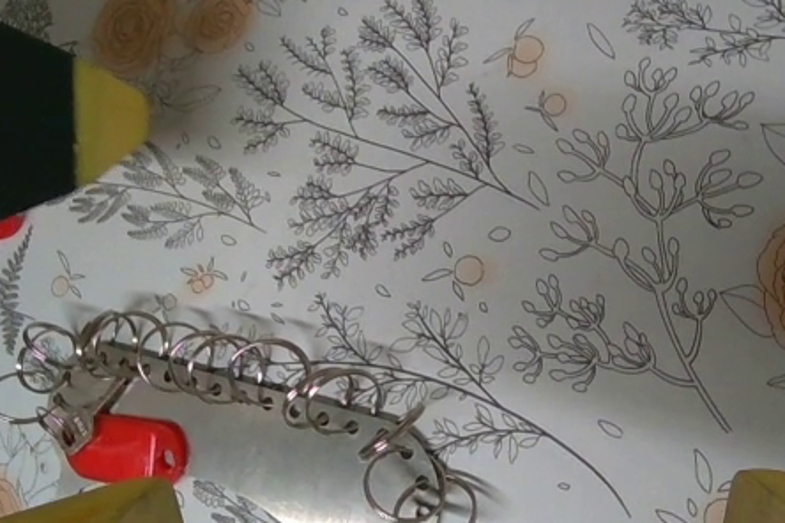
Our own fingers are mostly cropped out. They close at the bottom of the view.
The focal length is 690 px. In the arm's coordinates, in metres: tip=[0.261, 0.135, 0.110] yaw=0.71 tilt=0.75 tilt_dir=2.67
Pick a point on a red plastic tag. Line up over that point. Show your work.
Red plastic tag: at (128, 447)
Spot straight below the gripper: (577, 460)
Gap right in the picture ≈ -0.146 m
Gap up in the picture ≈ 0.004 m
Picture right, in the arm's axes = (cos(yaw), sin(yaw)) = (cos(0.71), sin(0.71)) = (0.758, 0.652)
Picture up, in the arm's axes = (-sin(yaw), cos(yaw)) = (-0.652, 0.758)
Move = gap right × picture right + gap up × picture up = -0.146 × (0.758, 0.652) + 0.004 × (-0.652, 0.758) = (-0.113, -0.092) m
Goal = tip + move = (0.261, 0.135) + (-0.113, -0.092) = (0.148, 0.043) m
Distance to move = √((-0.113)² + (-0.092)²) = 0.146 m
Lined up before moving (within 0.02 m)? 0.146 ≥ 0.02, so no
